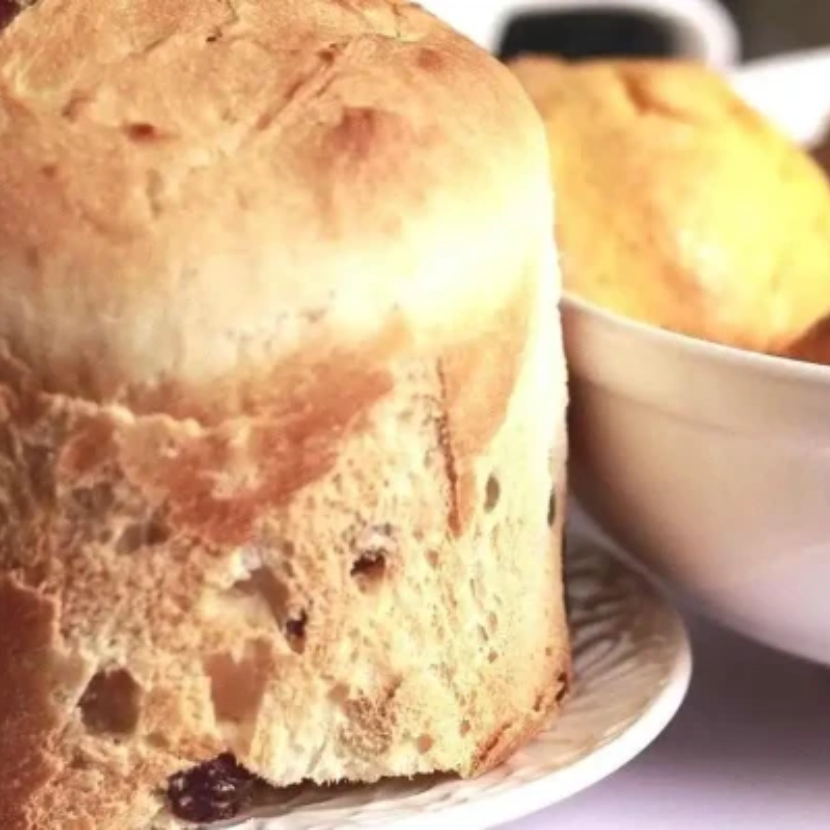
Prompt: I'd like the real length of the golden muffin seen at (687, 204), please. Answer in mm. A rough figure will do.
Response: 74 mm.

